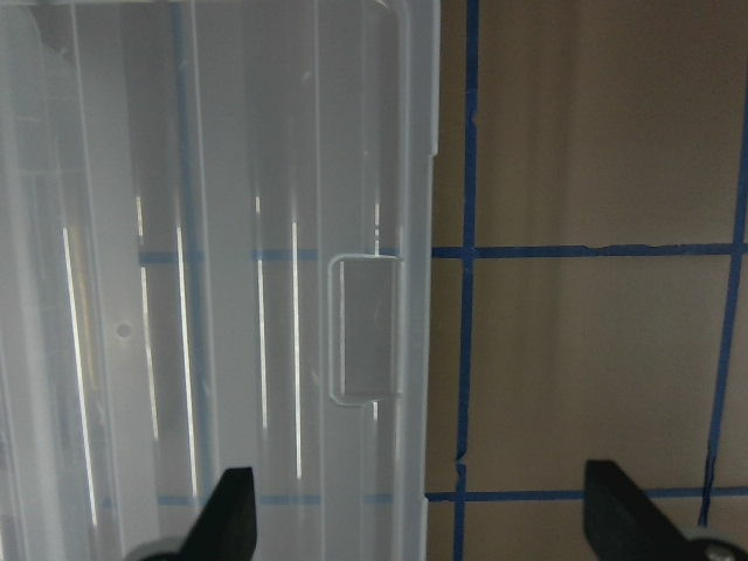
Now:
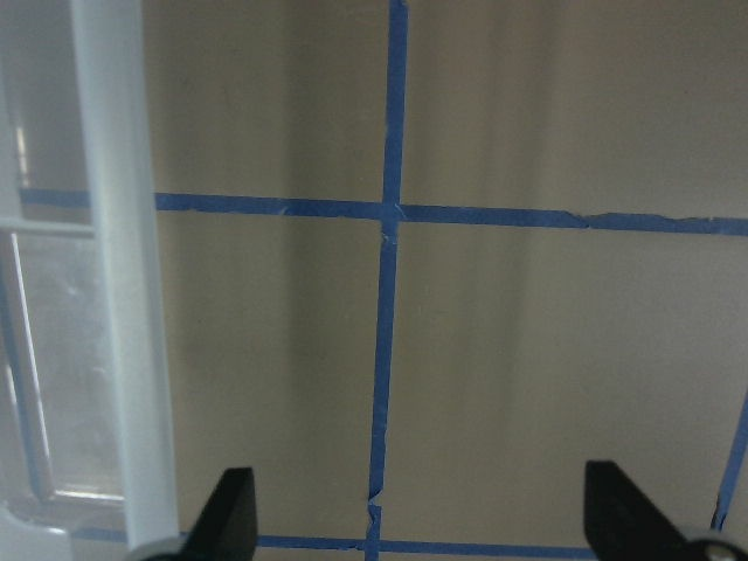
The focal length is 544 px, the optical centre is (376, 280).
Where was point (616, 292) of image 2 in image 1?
[621, 298]
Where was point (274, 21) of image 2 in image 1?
[392, 138]
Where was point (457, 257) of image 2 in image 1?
[513, 280]
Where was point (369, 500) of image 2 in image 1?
[457, 461]
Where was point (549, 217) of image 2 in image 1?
[573, 251]
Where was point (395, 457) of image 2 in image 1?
[476, 426]
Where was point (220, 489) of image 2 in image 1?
on the gripper
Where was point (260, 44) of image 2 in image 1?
[383, 152]
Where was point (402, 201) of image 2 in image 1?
[476, 245]
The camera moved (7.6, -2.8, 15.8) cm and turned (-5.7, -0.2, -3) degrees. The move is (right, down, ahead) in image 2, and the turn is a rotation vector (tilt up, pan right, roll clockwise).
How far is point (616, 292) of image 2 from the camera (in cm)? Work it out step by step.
Match in image 1: (621, 298)
Lens distortion: small
Without the rotation = (621, 298) rotated by (5.7, 0.2, 3) degrees = (624, 257)
Parallax in y = 257 - 292 = -35 px
Pixels from centre = 257 - 280 = -23 px
Depth = (focal length * move down - pixels from centre * move ahead) / parallax = (544 * (-2.8) - (-23) * 15.8) / (-35) = (-1523.2 - (-363.4)) / (-35) = -1159.8 / (-35) = 33.1 cm
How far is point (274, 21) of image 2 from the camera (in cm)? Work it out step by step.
Match in image 1: (392, 138)
Lens distortion: small
Without the rotation = (392, 138) rotated by (5.7, 0.2, 3) degrees = (404, 80)
Parallax in x = 404 - 274 = 130 px
Pixels from centre = 404 - 376 = 28 px
Depth = (focal length * move right - pixels from centre * move ahead) / parallax = (544 * 7.6 - 28 * 15.8) / 130 = (4134.4 - 442.4) / 130 = 3692 / 130 = 28.4 cm
